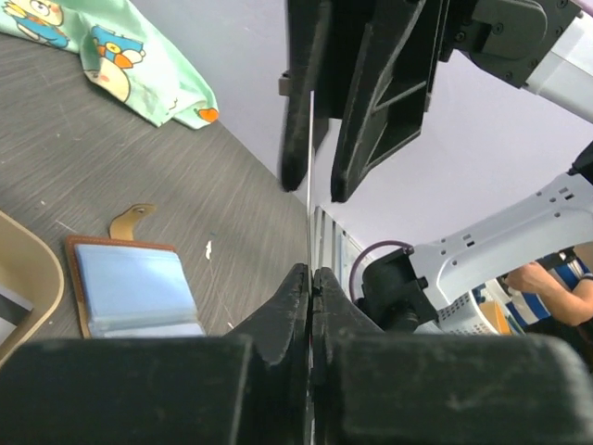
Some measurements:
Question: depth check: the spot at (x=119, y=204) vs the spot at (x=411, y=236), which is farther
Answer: spot at (x=411, y=236)

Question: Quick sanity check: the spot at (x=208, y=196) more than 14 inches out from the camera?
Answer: Yes.

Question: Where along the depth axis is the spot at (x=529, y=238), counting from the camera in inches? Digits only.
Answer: 15.3

